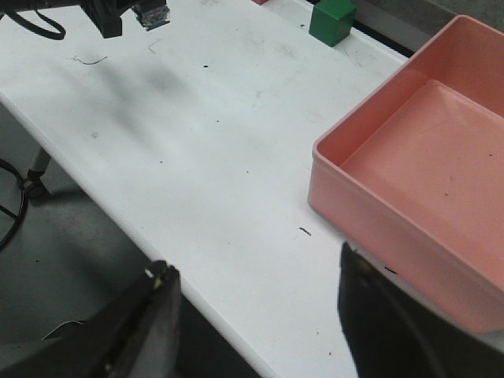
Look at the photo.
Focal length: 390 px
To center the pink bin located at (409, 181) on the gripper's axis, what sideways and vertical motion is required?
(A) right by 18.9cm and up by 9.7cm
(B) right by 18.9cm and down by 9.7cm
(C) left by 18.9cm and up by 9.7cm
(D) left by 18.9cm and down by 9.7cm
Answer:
(B)
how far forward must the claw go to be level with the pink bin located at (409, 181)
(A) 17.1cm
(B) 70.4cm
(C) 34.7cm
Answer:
(C)
